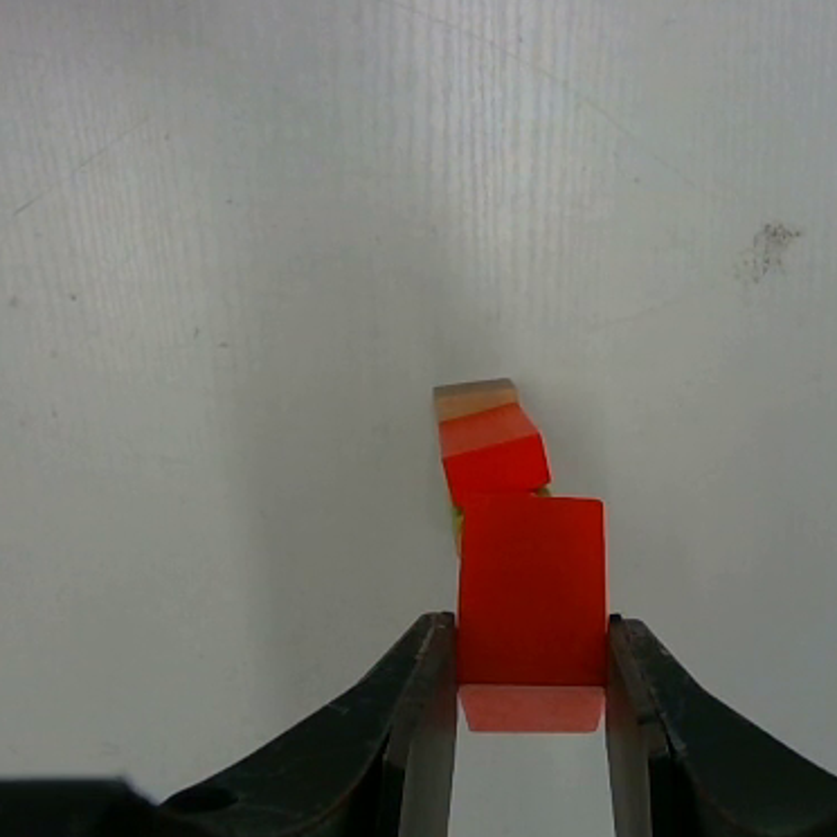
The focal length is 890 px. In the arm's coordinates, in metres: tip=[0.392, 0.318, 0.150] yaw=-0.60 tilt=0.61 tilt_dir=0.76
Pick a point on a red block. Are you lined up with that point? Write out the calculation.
Red block: pixel (534, 590)
Spot straight below the gripper: (530, 635)
Offset right in the picture: about 0.001 m
Offset up in the picture: about 0.008 m
Picture right, in the arm's axes = (cos(yaw), sin(yaw)) = (cos(-0.60), sin(-0.60)) = (0.825, -0.565)
Picture up, in the arm's axes = (-sin(yaw), cos(yaw)) = (0.565, 0.825)
Move = offset right * picture right + offset up * picture up = 0.001 * (0.825, -0.565) + 0.008 * (0.565, 0.825) = (0.005, 0.006) m
New position = tip + move = (0.392, 0.318) + (0.005, 0.006) = (0.397, 0.324) m
Length of the move = sqrt(0.005^2 + 0.006^2) = 0.008 m
Lined up (within 0.02 m)? 0.008 < 0.02, so yes
